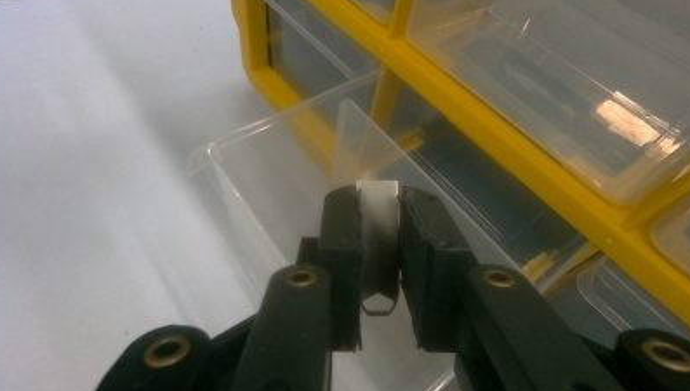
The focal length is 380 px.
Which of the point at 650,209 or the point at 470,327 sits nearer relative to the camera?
the point at 470,327

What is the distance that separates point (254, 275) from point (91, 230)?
104 mm

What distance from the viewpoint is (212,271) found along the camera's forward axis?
0.734 ft

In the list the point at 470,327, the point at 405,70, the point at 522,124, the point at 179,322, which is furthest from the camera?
the point at 179,322

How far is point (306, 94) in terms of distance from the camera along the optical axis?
271 mm

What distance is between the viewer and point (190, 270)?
0.730 feet

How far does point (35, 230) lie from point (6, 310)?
48 millimetres

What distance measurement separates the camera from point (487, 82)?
0.151 metres

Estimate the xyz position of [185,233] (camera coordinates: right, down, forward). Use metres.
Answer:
(-0.099, 0.024, 0.235)

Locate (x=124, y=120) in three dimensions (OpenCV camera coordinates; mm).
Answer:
(-163, -55, 277)

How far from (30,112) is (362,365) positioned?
0.949 ft

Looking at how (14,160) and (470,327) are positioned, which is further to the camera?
(14,160)

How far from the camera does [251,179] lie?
0.263 meters

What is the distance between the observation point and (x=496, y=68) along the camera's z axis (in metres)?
0.146

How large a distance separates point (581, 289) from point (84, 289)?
24.6 cm

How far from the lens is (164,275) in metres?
0.219

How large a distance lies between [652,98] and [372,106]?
0.115 metres

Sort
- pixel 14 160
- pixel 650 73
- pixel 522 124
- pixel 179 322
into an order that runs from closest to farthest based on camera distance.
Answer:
pixel 650 73 → pixel 522 124 → pixel 179 322 → pixel 14 160

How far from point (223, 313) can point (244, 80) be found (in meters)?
0.194

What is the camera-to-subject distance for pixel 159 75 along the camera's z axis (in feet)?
1.005

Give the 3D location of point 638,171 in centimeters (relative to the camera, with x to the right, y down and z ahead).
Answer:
(9.5, -0.8, 12.1)

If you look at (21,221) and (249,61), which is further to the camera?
(249,61)

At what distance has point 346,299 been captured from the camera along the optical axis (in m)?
0.073
